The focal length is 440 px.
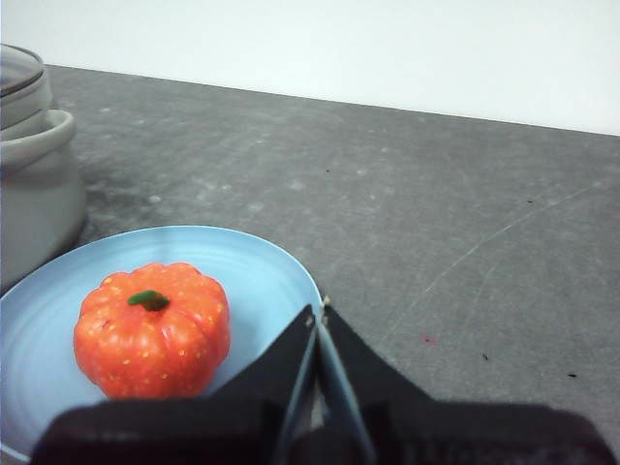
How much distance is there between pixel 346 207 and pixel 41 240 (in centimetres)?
26.1

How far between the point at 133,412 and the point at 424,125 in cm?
66.9

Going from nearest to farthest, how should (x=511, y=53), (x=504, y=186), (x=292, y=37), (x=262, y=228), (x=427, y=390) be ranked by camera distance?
(x=427, y=390), (x=262, y=228), (x=504, y=186), (x=511, y=53), (x=292, y=37)

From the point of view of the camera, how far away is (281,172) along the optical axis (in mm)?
503

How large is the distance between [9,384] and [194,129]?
0.429 meters

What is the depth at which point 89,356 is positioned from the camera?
8.51 inches

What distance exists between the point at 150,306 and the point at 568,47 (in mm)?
677

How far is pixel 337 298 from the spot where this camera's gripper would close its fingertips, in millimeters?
194

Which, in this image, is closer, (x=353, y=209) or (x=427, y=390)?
(x=427, y=390)

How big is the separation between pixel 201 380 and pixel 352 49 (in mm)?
624

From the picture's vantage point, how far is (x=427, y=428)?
5.3 centimetres

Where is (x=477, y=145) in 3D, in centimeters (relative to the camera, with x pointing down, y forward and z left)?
(-11.8, 60.4, -21.9)

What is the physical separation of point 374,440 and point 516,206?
444mm

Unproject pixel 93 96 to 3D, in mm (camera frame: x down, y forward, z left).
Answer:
(-217, 705, 361)

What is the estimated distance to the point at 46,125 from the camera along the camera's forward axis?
28.3cm

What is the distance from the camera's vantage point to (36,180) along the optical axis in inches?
10.77

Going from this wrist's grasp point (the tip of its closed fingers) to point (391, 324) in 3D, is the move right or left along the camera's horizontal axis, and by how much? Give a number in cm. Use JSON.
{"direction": "right", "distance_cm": 5.2}

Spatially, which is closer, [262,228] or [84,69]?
[262,228]

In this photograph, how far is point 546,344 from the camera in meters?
0.296

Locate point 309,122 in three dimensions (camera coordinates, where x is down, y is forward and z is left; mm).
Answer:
(-164, 657, 13)

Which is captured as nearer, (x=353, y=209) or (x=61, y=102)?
(x=353, y=209)

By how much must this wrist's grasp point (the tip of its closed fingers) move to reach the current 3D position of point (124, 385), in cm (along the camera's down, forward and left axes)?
(4.9, 8.1, 9.4)

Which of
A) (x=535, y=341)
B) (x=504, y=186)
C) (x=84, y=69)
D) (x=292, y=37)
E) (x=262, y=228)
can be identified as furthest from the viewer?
(x=84, y=69)

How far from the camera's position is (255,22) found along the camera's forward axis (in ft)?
2.409

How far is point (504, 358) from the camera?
284 mm

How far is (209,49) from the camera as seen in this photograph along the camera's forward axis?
2.549ft

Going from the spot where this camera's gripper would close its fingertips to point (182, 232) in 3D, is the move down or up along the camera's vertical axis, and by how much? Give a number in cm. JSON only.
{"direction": "up", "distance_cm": 2.5}
